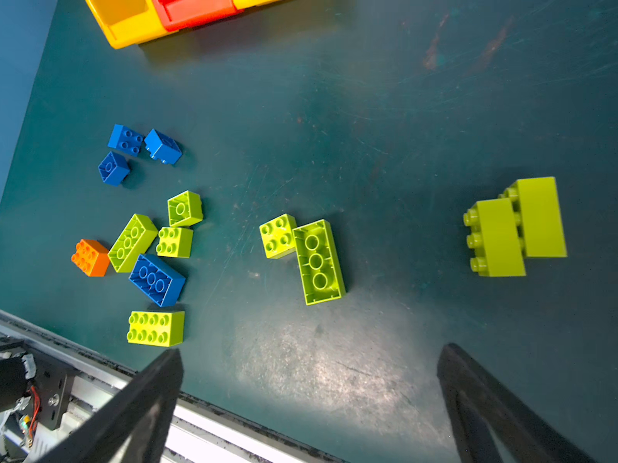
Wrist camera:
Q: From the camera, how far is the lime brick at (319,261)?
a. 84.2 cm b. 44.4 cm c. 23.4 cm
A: c.
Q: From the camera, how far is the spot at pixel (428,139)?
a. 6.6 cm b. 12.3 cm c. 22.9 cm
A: c.
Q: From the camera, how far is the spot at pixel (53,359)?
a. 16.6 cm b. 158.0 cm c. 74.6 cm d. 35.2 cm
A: d.
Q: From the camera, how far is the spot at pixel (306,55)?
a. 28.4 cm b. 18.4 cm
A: a.
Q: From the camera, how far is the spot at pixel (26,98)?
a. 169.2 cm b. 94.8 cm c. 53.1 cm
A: c.
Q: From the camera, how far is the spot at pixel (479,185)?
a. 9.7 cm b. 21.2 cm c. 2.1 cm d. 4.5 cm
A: b.
